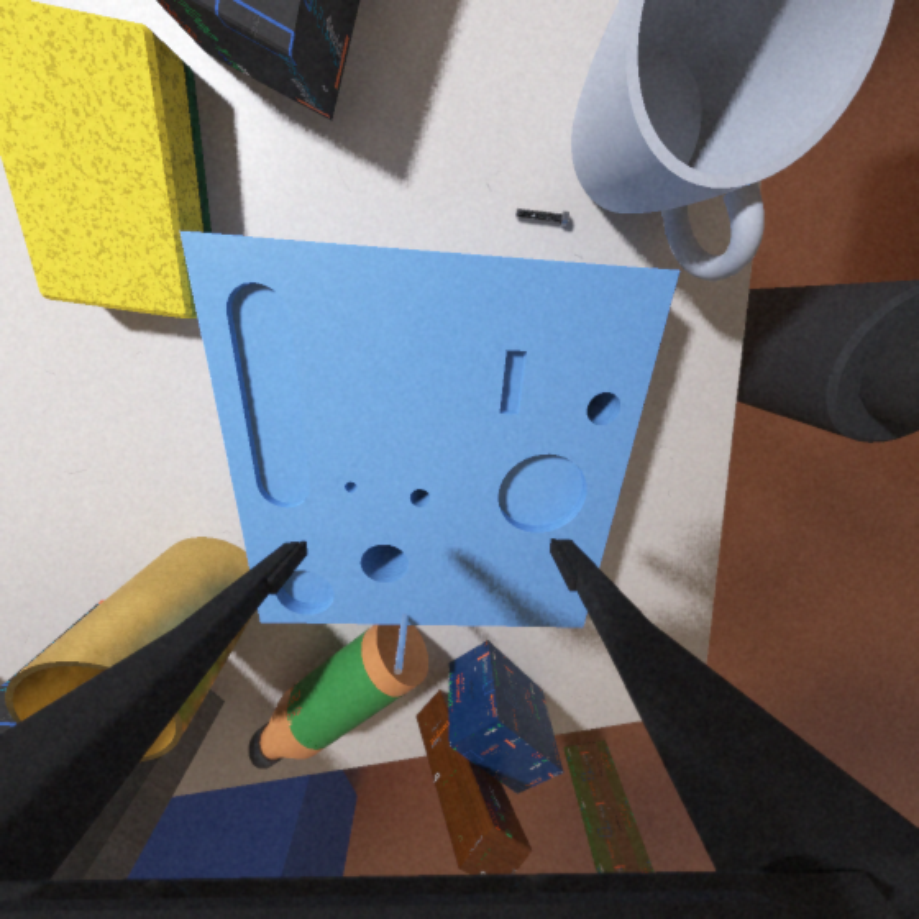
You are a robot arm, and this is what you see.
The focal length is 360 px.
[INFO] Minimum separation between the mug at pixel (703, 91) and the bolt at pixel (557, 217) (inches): 0.4 inches
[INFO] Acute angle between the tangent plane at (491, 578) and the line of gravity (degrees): 90°
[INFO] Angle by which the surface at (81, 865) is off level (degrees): 89°
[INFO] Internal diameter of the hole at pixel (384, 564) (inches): 1.1 inches
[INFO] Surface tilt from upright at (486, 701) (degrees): 1°
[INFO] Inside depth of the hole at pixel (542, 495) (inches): 0.3 inches
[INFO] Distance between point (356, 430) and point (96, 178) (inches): 5.7 inches
